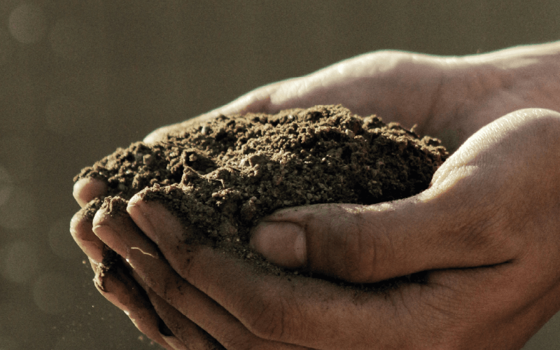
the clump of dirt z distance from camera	0.185 m.
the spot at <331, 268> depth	0.174 m.
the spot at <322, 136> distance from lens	0.197 m.
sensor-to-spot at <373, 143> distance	0.200 m.
